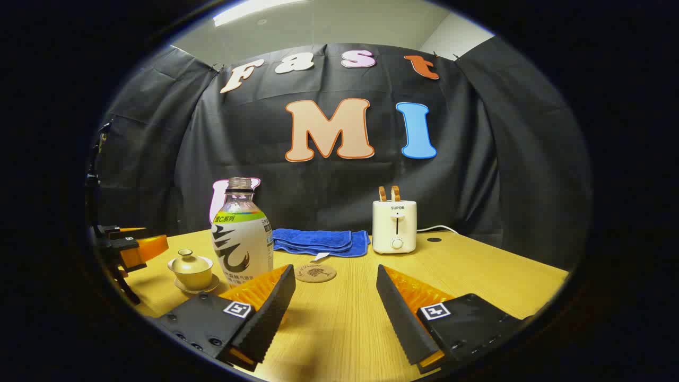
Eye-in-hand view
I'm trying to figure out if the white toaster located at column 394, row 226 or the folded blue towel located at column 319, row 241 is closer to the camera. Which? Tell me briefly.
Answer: The closer one is the white toaster.
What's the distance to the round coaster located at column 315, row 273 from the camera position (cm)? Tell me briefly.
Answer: 35.3 cm, roughly.
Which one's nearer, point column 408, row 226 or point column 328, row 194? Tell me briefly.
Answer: point column 408, row 226
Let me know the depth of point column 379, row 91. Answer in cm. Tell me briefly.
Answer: Maybe 64.1 cm.
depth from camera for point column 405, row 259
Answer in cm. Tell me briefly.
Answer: Looks like 40.2 cm.
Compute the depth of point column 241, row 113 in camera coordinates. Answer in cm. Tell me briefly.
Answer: Depth: 73.1 cm.
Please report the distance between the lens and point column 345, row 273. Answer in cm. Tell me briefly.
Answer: Approximately 35.6 cm.
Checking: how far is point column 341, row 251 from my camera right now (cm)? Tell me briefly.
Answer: The depth is 48.4 cm.
